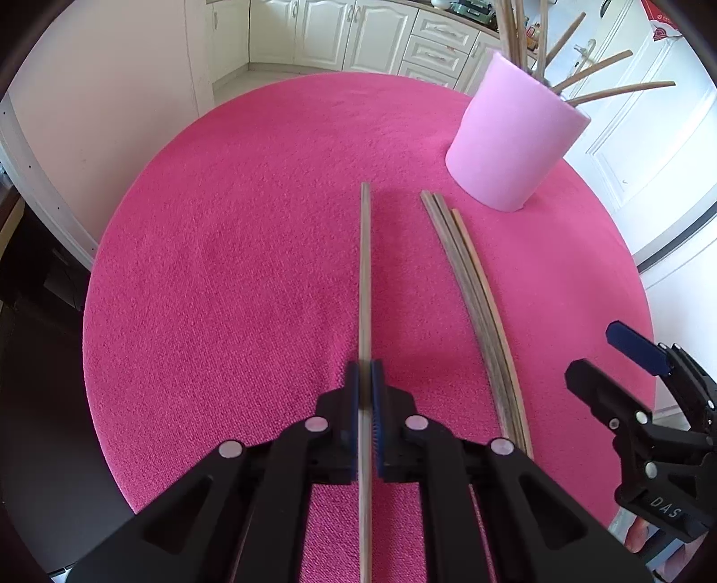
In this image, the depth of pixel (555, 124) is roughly 111 mm.
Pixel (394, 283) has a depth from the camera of 145 mm.
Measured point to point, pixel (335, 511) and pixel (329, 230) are 143 mm apart.
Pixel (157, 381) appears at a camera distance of 101 mm.
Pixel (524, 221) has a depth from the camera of 193 mm.
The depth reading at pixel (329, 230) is 151 mm.
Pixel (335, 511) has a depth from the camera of 96 mm.
